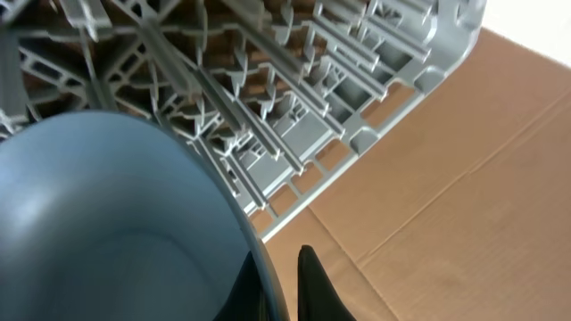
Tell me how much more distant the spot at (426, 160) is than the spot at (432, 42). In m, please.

0.121 metres

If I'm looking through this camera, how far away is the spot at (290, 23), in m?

0.237 metres

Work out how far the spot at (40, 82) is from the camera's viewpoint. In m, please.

0.178 metres

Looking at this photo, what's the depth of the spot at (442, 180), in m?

0.416 metres

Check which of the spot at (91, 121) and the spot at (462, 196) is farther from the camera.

the spot at (462, 196)

